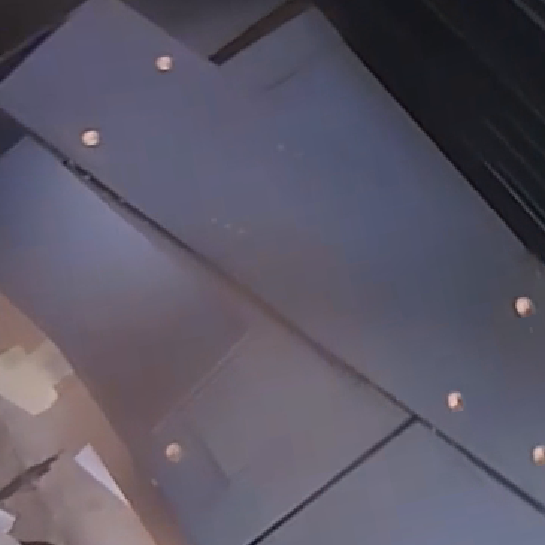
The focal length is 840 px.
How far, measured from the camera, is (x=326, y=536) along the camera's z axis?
670mm

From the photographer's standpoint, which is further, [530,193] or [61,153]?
[61,153]

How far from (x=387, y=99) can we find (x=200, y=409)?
357 millimetres

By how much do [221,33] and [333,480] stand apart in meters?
0.828

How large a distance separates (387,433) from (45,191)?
405 millimetres

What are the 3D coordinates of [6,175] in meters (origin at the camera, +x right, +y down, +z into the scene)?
(-0.260, -0.095, 0.851)

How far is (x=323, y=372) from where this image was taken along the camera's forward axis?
73.3 centimetres

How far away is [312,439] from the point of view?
707 millimetres

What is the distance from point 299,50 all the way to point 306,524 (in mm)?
466

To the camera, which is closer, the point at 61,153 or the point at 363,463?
the point at 363,463

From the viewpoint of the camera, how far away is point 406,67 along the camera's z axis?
31.63 inches

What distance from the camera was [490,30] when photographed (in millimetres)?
662

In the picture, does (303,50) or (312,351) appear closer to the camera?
(312,351)

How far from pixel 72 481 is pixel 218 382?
2.802ft

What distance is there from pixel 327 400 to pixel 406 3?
35.9cm

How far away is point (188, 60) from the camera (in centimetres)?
86.6

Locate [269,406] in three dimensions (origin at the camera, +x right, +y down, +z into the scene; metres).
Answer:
(-0.002, 0.116, 0.726)

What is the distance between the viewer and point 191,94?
0.843 m

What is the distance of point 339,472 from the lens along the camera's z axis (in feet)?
2.274

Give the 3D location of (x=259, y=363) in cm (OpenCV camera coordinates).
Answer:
(-1.1, 8.0, 74.3)

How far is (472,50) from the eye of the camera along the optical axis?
27.22 inches
